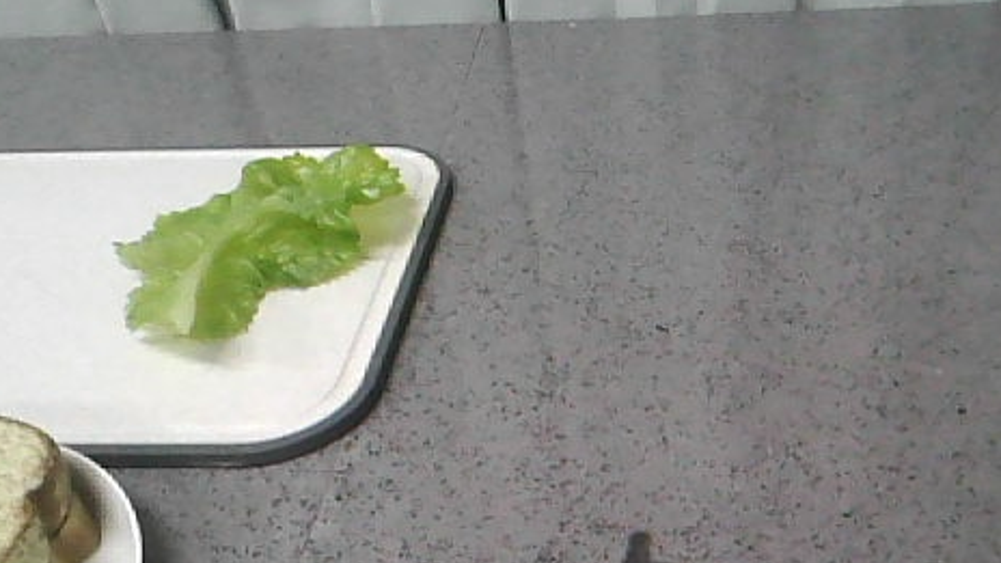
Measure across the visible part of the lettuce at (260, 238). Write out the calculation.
Actual span: about 13.7 cm
Edge pixels: (126, 316), (389, 164)
Apparent span = sqrt((389 - 126)^2 + (316 - 164)^2) = 304 px
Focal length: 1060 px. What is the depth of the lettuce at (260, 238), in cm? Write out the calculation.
Depth = focal length * actual span / apparent span = 1060 * 13.7 / 304 = 47.8 cm
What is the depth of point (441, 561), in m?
0.357
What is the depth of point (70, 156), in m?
0.592
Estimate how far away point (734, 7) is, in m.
0.708
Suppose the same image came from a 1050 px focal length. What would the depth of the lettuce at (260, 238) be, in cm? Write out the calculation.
Depth = focal length * actual span / apparent span = 1050 * 13.7 / 304 = 47.3 cm
